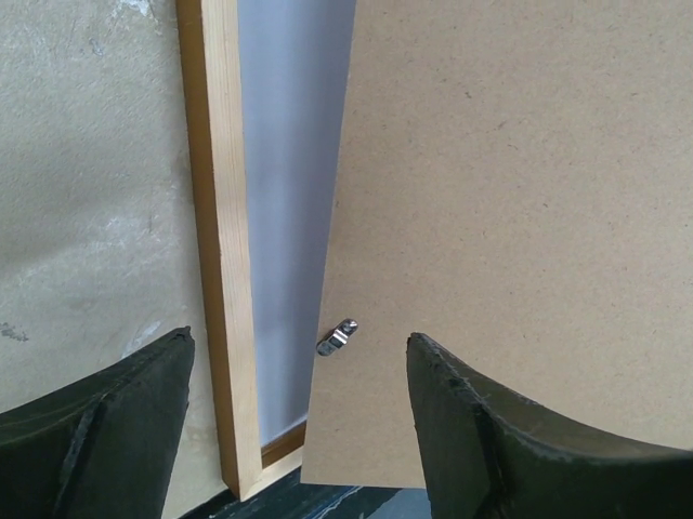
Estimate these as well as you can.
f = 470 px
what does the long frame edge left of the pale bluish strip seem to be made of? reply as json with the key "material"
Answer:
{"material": "wood"}
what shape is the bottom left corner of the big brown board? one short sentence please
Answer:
it's a roughly square, sharp corner.
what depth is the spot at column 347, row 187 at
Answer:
Around 0.177 metres
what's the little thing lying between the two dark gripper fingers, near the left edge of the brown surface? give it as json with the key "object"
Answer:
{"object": "small shiny metal clip"}
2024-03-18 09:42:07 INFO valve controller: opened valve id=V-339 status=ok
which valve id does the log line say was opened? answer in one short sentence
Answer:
the valve opened was V-339.
